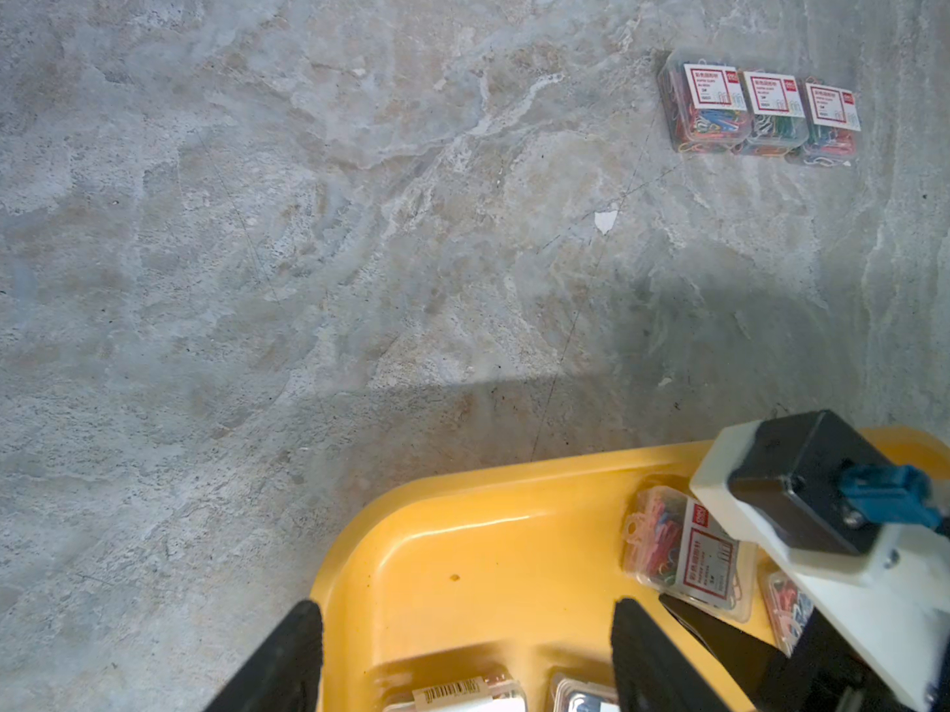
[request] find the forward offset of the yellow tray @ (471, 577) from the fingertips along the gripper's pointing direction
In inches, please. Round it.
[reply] 4 inches
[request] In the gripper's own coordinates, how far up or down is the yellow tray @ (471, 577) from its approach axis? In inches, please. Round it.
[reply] down 4 inches
